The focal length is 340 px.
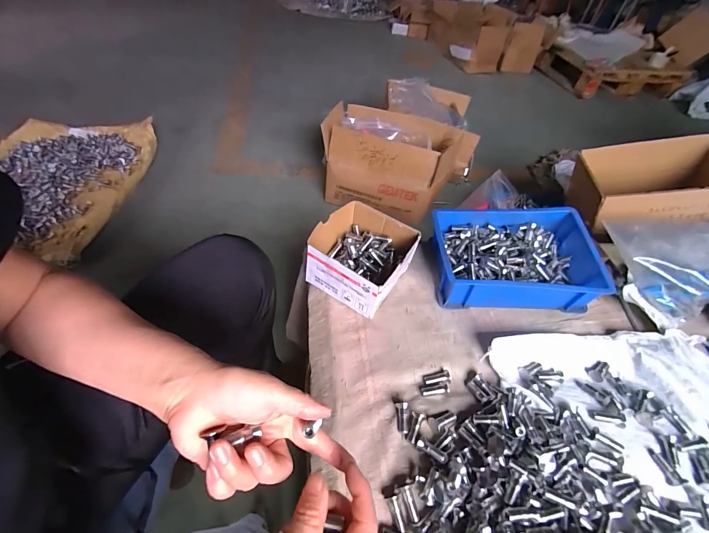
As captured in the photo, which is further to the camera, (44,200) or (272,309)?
(44,200)

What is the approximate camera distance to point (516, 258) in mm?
578

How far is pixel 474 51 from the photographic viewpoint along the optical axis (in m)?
2.39

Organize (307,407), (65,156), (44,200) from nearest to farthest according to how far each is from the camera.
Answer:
(307,407)
(44,200)
(65,156)

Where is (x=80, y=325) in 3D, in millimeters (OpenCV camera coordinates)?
(-224, 49, 273)

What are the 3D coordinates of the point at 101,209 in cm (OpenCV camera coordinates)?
(-81.0, -18.0, 107.7)

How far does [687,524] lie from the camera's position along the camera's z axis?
0.38 m

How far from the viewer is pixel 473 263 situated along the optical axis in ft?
1.85

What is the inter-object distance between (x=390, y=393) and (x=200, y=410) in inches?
10.78

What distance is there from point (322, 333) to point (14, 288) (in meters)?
0.33

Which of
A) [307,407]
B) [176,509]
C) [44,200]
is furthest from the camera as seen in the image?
[44,200]

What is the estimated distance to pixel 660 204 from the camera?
776 mm

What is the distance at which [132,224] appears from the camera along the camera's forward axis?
3.359 feet

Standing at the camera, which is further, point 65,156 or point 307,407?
point 65,156

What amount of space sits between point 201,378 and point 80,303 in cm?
13.0

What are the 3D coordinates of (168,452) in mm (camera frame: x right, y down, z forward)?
(-263, 263, 469)

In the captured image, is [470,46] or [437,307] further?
[470,46]

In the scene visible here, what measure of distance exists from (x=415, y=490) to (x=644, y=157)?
102.7cm

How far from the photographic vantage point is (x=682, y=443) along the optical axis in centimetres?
43.9

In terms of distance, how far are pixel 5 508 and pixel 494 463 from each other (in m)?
0.42

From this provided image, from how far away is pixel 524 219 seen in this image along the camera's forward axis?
608 millimetres

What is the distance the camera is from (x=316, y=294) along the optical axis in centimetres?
54.9

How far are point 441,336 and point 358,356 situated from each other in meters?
0.13
